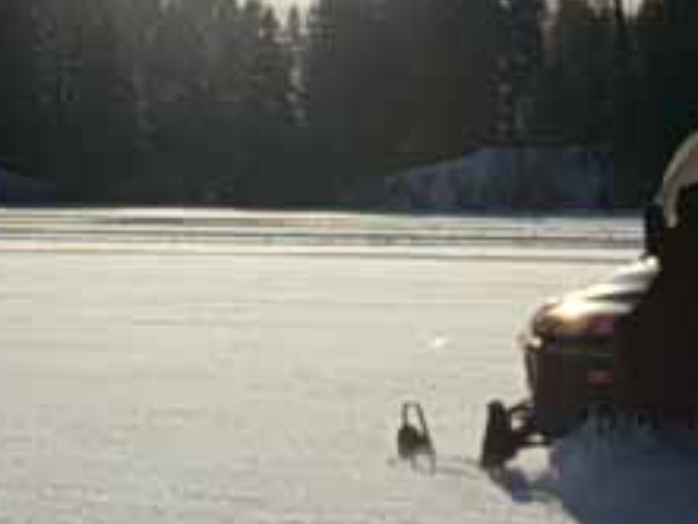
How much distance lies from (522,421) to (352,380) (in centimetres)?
316

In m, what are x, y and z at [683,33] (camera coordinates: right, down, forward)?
(13.90, -9.51, 72.39)

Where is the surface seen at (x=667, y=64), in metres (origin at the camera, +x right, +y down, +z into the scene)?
(13.24, -8.20, 72.32)

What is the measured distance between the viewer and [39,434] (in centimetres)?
801

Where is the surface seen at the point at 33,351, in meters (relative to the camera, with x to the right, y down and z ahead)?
(-2.08, 0.60, 11.79)

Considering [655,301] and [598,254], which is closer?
[655,301]

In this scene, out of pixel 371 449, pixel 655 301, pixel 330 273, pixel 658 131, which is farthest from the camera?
pixel 658 131

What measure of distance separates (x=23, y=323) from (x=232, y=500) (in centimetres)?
797

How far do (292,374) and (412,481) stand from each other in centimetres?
364

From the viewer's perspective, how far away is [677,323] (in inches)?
240

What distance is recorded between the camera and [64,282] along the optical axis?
19067 millimetres

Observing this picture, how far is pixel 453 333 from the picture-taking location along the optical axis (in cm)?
1296

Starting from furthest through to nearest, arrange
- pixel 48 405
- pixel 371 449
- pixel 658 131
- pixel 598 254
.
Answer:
pixel 658 131 > pixel 598 254 > pixel 48 405 > pixel 371 449

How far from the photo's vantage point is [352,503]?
6301mm

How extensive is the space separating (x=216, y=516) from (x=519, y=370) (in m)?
4.69

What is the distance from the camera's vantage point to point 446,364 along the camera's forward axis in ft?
35.8

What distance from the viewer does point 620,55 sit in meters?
77.3

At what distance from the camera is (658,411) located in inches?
242

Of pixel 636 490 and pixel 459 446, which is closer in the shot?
pixel 636 490

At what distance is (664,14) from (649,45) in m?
1.54

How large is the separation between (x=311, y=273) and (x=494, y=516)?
14663 mm

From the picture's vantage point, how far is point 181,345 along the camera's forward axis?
39.8ft

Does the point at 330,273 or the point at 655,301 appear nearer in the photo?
the point at 655,301
